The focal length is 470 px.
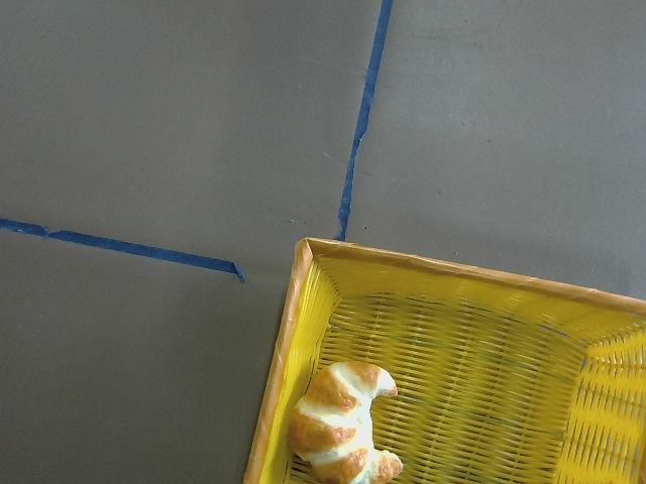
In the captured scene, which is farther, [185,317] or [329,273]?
[185,317]

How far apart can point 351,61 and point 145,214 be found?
0.239m

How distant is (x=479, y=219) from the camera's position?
0.415 m

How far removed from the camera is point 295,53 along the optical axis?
0.440m

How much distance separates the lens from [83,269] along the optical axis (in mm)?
430

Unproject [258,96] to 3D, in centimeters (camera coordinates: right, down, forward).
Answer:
(-6.1, -13.5, 43.8)

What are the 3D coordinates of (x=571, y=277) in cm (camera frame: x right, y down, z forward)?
(21.5, 3.2, 40.5)

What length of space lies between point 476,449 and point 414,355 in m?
0.091

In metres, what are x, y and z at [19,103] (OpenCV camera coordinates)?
(-0.295, -0.133, 0.451)

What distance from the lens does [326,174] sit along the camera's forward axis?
42.7 cm

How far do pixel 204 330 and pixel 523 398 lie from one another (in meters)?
0.279

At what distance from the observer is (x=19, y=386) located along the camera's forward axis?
0.421 metres

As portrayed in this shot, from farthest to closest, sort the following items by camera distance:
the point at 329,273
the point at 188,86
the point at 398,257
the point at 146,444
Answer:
the point at 188,86, the point at 146,444, the point at 329,273, the point at 398,257

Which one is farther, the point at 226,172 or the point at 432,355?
the point at 226,172

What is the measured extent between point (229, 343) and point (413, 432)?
0.174m

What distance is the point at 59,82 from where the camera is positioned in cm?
45.1

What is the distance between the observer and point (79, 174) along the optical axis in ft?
1.442

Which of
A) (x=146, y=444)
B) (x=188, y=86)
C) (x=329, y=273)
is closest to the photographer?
(x=329, y=273)

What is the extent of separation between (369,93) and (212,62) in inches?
6.02

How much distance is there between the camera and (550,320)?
379 millimetres

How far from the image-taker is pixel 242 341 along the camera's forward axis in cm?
41.4

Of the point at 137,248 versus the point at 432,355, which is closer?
the point at 432,355

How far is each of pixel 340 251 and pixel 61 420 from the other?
0.979ft
